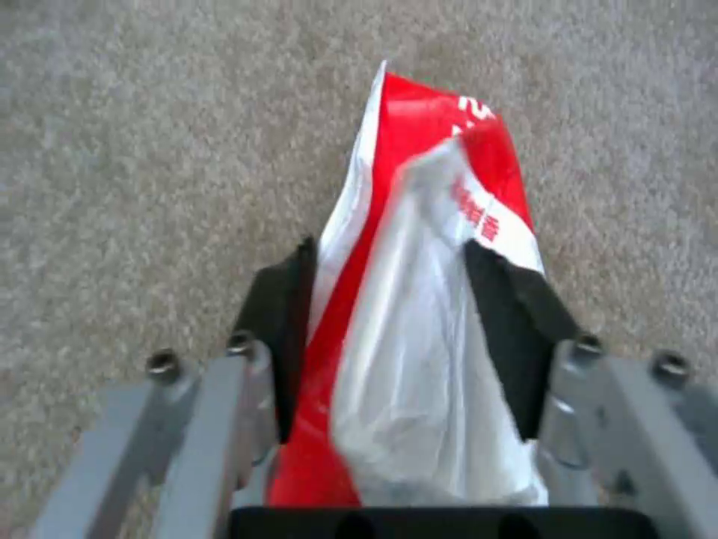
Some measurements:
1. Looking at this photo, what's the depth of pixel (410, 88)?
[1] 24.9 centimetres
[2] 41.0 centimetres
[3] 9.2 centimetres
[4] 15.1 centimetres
4
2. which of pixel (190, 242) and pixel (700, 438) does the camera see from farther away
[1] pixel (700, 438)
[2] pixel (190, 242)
2
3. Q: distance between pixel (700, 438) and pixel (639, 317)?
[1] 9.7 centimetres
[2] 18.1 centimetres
1
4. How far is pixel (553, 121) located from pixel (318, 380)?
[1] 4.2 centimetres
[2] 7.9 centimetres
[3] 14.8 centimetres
3
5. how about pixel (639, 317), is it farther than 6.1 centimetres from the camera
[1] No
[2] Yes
2
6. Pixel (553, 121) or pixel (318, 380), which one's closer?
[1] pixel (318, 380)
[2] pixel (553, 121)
1
